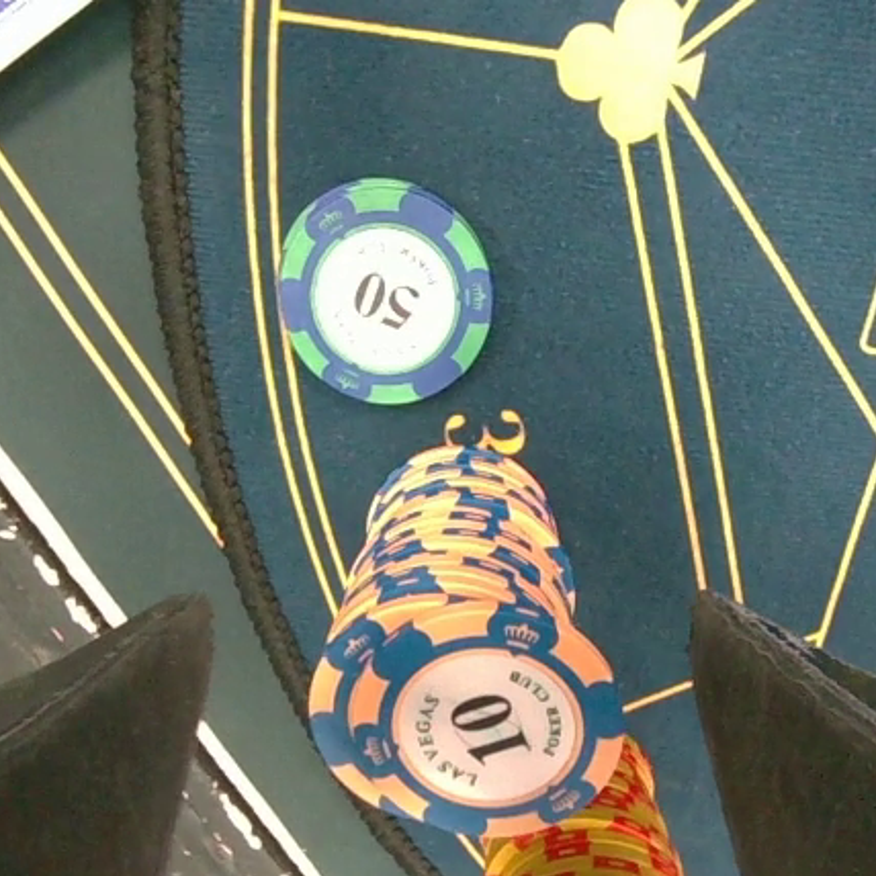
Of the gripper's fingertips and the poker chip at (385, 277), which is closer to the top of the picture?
the poker chip at (385, 277)
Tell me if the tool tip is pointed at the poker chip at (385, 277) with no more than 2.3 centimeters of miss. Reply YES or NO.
NO
